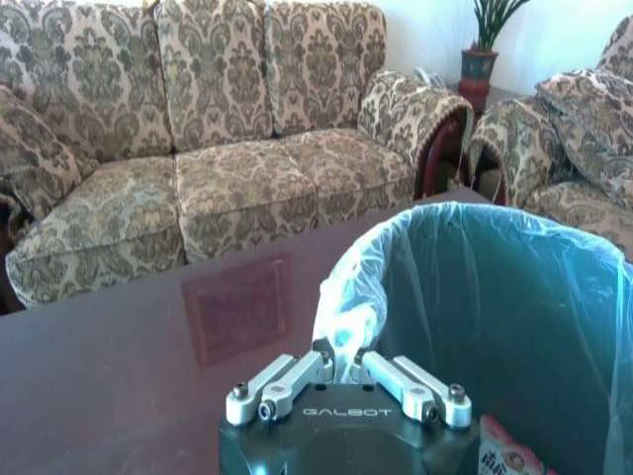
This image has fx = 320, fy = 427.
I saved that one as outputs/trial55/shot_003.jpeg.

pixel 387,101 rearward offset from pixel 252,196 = 0.51 meters
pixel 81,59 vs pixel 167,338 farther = pixel 81,59
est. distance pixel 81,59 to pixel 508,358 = 1.80 meters
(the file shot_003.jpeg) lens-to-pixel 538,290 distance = 0.30 meters
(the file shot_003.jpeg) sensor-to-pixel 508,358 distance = 0.33 meters
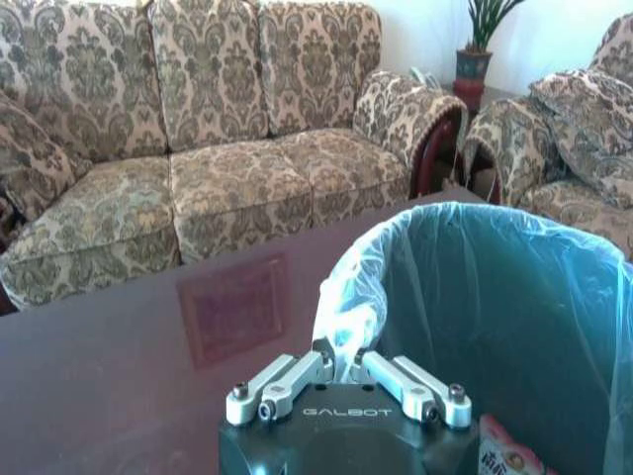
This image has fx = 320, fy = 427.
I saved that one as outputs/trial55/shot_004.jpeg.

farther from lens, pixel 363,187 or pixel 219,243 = pixel 363,187
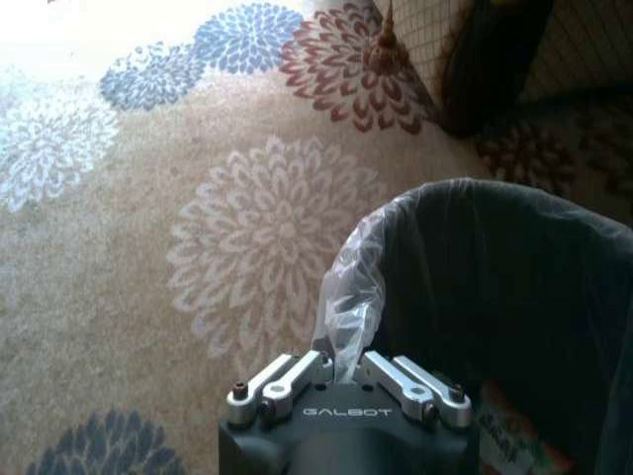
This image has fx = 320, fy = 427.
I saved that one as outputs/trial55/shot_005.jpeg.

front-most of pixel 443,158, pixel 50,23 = pixel 443,158
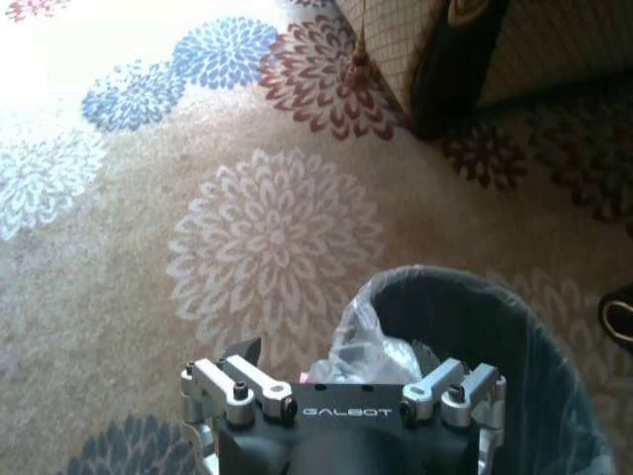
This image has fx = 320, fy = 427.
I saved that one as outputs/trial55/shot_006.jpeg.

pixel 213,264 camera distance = 0.69 meters
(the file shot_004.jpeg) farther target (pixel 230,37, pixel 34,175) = pixel 230,37
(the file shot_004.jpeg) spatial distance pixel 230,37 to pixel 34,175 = 0.98 meters
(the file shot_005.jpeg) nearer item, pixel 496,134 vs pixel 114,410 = pixel 114,410
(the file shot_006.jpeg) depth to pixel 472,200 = 0.80 meters
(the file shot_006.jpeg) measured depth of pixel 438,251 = 0.72 meters
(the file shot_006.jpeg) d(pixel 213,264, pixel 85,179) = 0.40 meters
